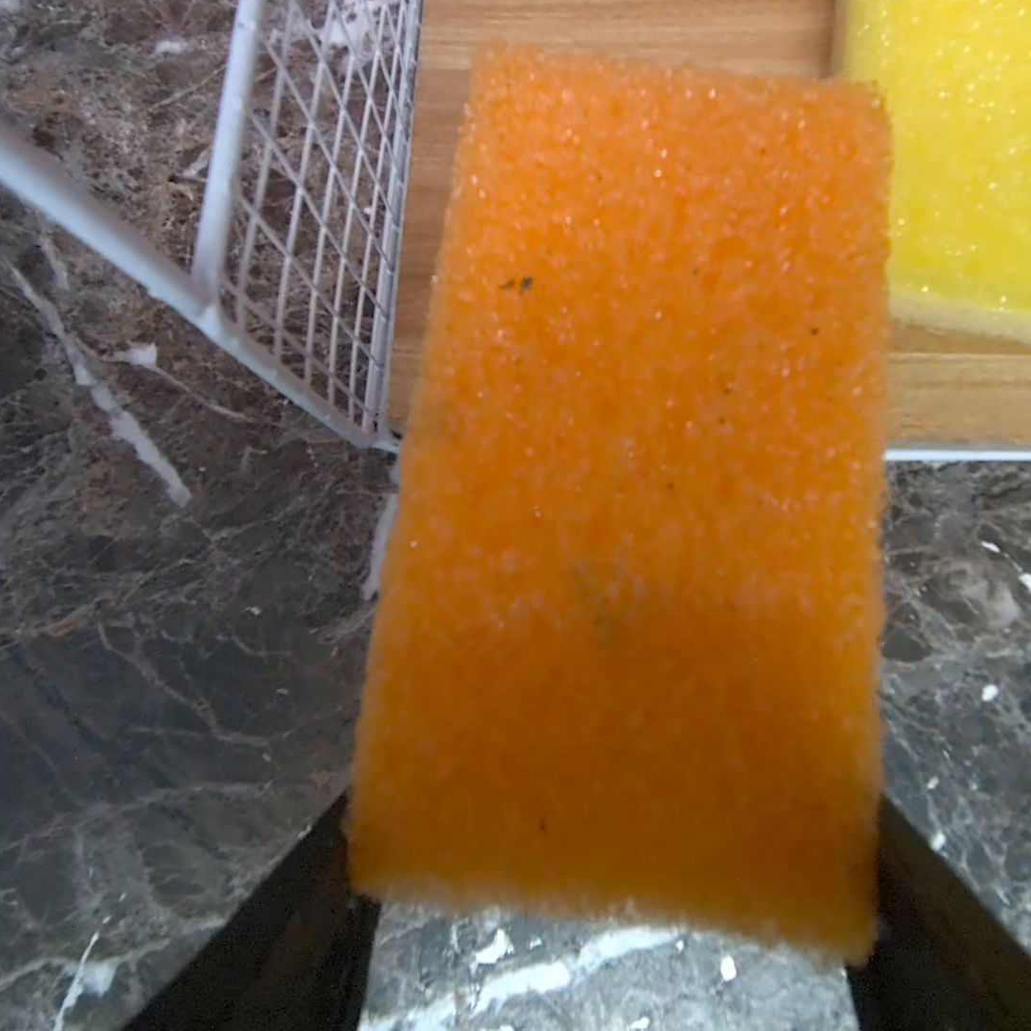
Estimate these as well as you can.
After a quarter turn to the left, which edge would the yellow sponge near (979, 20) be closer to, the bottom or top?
Top.

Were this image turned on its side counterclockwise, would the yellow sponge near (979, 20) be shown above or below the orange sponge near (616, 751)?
Above.

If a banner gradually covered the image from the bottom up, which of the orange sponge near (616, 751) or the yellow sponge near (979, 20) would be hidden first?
The orange sponge.

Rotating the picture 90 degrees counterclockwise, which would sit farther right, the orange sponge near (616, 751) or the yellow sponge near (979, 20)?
The orange sponge.

